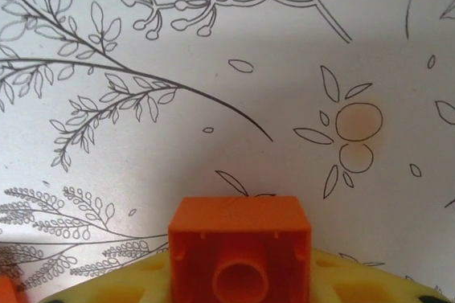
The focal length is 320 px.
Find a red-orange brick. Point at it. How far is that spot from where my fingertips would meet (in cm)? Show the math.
Where the fingertips would meet: at (239, 263), depth ≈ 9.3 cm
Red-orange brick: at (239, 248), depth ≈ 7.2 cm
Forward = object depth - fingertip depth = 7.2 - 9.3 = -2.1 cm
Right of the fingertips ≈ 0.0 cm
Down from the fingertips ≈ -1.1 cm
Straight-line distance = sqrt(forward^2 + right^2 + down^2) = sqrt((-2.1)^2 + 0.0^2 + (-1.1)^2) = 2.4 cm
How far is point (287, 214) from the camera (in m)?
0.08
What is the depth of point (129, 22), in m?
0.08
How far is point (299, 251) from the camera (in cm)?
7.3
